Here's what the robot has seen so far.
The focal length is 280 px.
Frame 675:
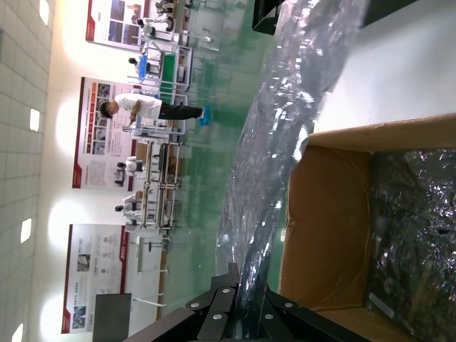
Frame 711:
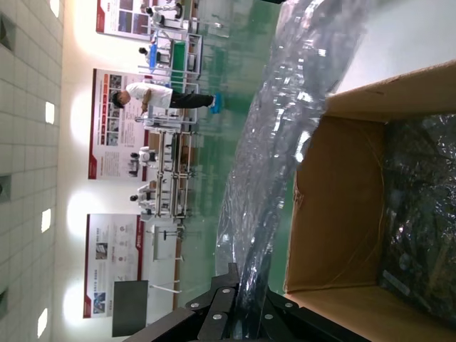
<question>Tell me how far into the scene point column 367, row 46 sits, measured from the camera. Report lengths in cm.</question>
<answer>45.4 cm</answer>
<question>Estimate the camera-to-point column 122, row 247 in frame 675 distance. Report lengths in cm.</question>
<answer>607.2 cm</answer>
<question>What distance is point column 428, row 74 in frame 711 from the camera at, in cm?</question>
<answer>18.7 cm</answer>
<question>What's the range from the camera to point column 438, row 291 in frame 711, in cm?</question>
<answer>29.8 cm</answer>
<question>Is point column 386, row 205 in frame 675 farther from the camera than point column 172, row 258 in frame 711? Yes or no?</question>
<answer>no</answer>
